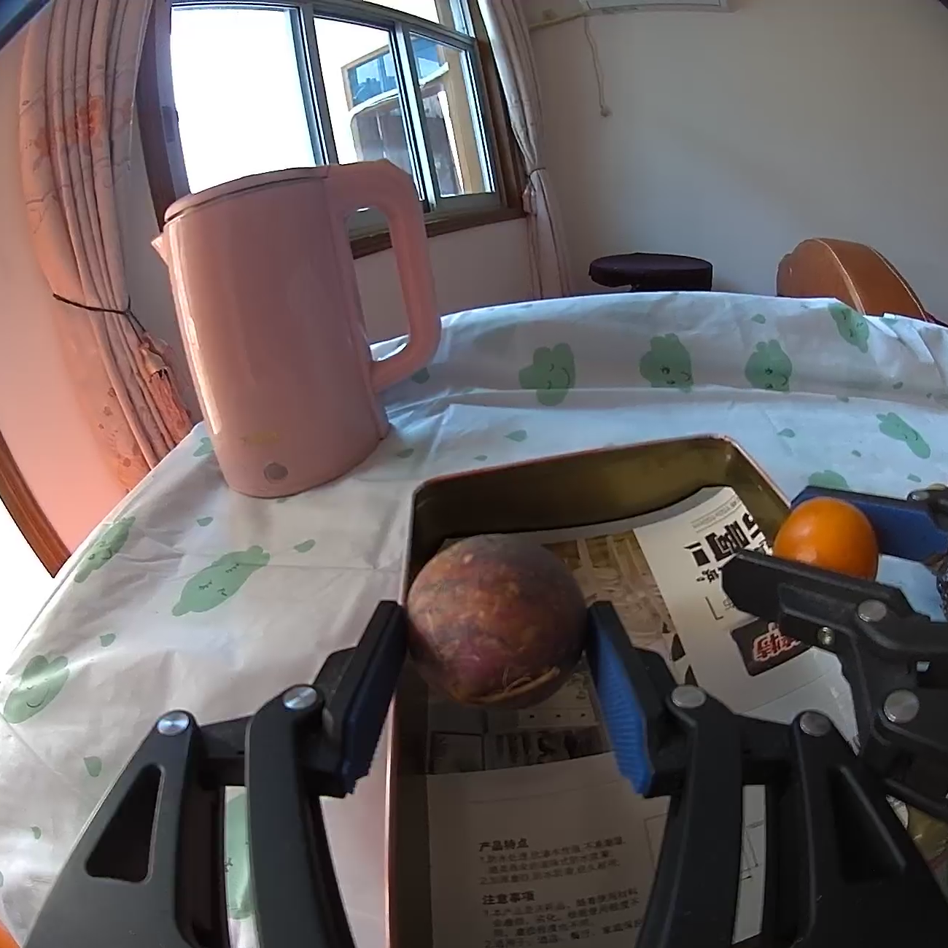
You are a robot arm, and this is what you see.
- Suppose the brown-purple round fruit at (496, 610) gets the label 'larger item' and the pink kettle gets 'smaller item'. Is that labeling mistaken?
- yes
- Would a negative result for the width of the pink kettle minus the width of the brown-purple round fruit at (496, 610) indicate a calculation mistake?
- yes
- Is the pink kettle most distant from the left or right edge of the photo?
- right
- Suppose a robot labels objects in order along a horizontal pass, and the pink kettle gets an earlier label than the brown-purple round fruit at (496, 610). Did it start at the left or right?
- left
- Picture this frame reflected across its vertical center line. On which side of the brown-purple round fruit at (496, 610), left or right, does the orange at (825, 531) land?
- left
- If you cropped rows off the bottom of the photo one at a time, which of the pink kettle or the orange at (825, 531) would disappear first?
- the orange
